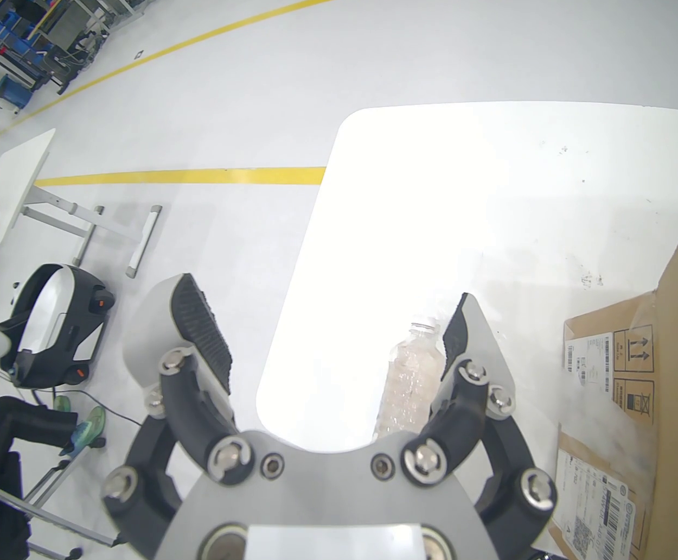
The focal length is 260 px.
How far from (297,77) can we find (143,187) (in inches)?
49.26

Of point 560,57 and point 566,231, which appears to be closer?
point 566,231

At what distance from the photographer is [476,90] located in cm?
115.4

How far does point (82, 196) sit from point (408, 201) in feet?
9.064

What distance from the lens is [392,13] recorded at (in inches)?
59.09

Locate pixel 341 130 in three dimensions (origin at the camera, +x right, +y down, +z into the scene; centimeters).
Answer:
(0.6, -28.8, 49.7)

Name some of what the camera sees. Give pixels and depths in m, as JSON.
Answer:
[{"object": "worktop", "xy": [454, 184], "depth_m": 0.402}]

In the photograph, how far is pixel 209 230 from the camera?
1372 millimetres

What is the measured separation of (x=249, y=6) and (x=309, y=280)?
2949 millimetres

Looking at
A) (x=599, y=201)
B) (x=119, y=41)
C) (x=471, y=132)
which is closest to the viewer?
(x=599, y=201)

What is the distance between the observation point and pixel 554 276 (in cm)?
32.9

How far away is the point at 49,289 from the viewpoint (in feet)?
4.142

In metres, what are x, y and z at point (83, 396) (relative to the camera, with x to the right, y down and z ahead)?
(-1.495, 0.678, 1.363)

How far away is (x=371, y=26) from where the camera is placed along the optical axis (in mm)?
1508

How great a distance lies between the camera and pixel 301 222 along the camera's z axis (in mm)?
1208

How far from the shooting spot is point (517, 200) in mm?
367

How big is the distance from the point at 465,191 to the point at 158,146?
7.247 ft

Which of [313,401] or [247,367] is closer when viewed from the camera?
[313,401]
